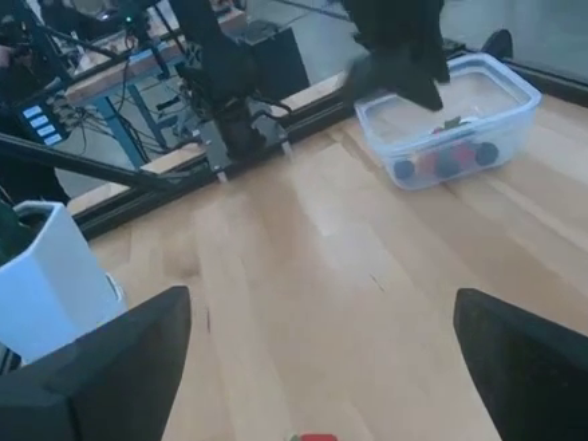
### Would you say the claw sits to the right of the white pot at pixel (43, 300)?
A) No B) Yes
B

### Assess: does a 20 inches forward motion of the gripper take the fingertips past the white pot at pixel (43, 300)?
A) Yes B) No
A

